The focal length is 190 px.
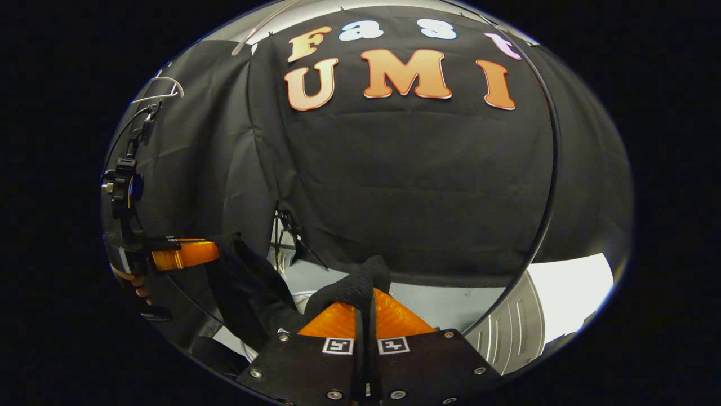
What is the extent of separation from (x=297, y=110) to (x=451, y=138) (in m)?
0.745

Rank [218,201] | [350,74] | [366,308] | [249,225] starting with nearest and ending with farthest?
[366,308], [350,74], [218,201], [249,225]

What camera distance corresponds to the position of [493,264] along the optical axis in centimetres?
83.8

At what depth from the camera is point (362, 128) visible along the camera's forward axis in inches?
27.84

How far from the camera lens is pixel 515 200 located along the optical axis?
644 mm

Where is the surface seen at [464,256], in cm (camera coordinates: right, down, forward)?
(57.9, 31.2, 86.9)

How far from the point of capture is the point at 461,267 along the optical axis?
90.8 cm

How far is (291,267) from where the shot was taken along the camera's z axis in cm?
124.1

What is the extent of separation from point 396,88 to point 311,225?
38.71 inches

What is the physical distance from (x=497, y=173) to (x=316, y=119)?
883 mm

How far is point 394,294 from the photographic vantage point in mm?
995

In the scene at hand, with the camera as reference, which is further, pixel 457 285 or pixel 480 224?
pixel 457 285

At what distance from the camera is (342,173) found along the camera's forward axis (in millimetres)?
842

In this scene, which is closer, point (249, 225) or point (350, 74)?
point (350, 74)

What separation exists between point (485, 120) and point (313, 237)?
1222mm

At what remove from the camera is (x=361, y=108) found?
661 mm

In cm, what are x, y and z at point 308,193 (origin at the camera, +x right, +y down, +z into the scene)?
(-30.2, -9.3, 99.3)
